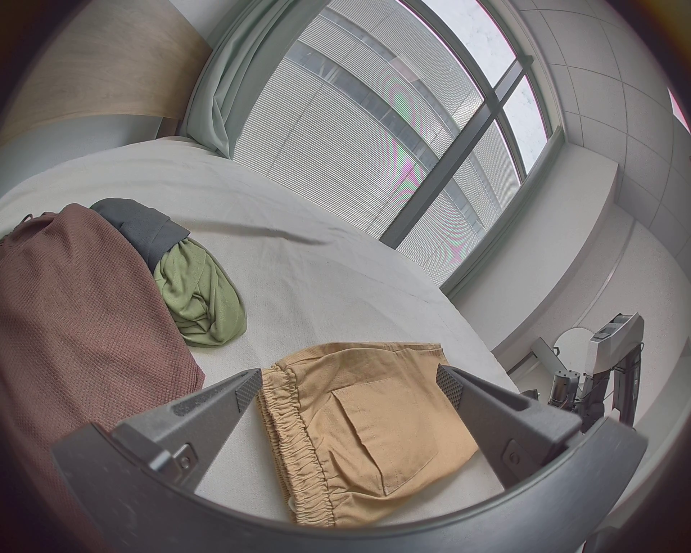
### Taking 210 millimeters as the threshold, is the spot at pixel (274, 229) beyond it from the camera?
Yep

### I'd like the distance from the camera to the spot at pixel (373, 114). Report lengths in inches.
Approx. 35.7 inches

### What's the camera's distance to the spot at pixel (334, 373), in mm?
Approx. 188 millimeters

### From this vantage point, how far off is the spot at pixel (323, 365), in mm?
Approx. 185 millimeters

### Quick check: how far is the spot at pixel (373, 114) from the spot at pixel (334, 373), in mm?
Approx. 1325 millimeters

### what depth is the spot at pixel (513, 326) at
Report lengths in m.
Approx. 1.361 meters

